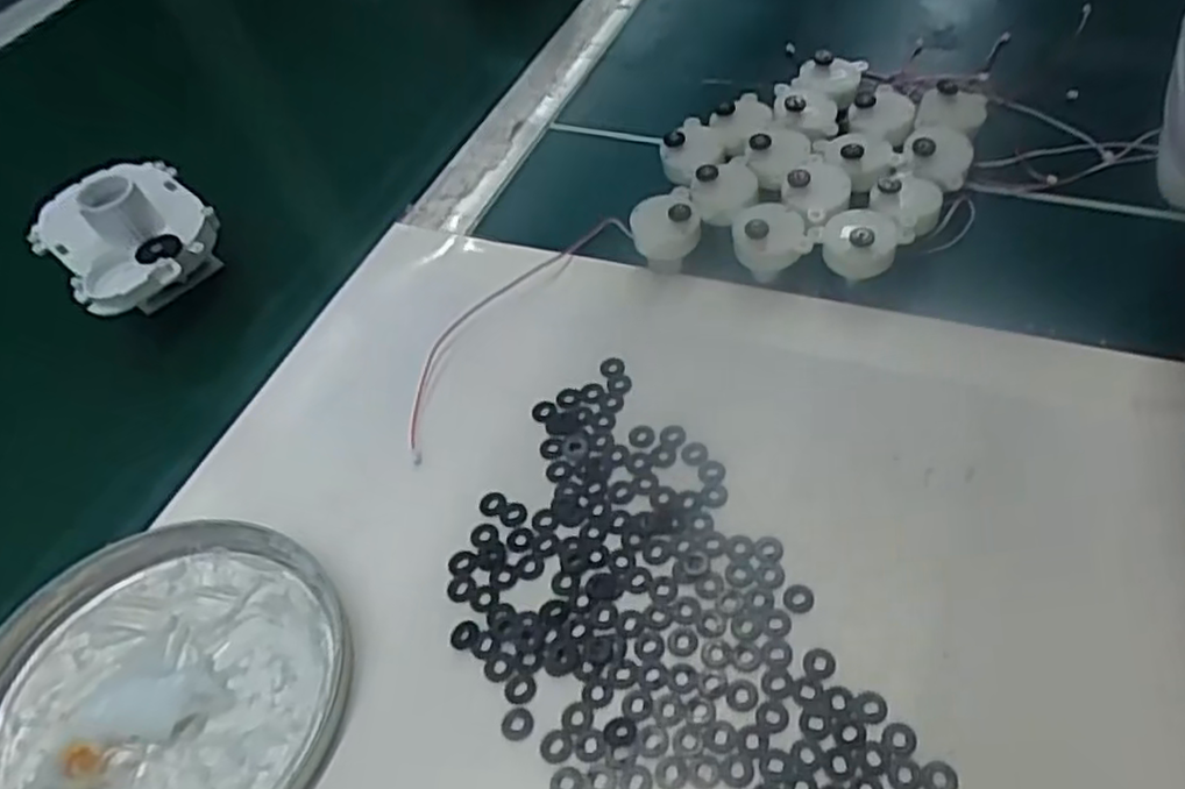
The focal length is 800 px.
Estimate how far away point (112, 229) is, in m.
0.364
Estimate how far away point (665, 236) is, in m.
0.361
